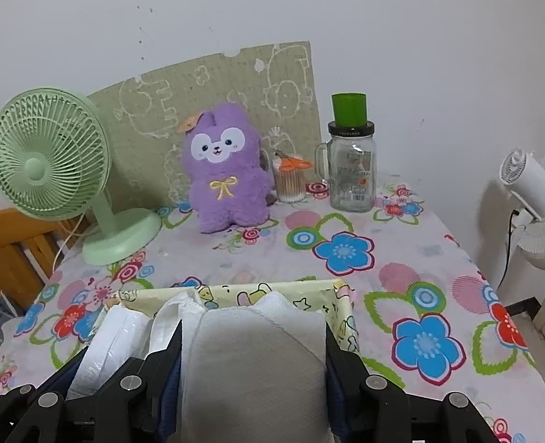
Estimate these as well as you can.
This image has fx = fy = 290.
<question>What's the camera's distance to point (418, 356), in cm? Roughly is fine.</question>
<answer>Looks like 22cm.</answer>
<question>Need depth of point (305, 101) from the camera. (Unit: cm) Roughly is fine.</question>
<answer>Maybe 50cm.</answer>
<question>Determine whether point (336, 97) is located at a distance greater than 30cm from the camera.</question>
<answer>yep</answer>
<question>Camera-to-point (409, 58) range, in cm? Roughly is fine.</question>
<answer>About 45cm.</answer>
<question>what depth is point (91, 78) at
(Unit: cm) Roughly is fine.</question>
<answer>It's 43cm away.</answer>
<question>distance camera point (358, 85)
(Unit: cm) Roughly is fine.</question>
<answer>49cm.</answer>
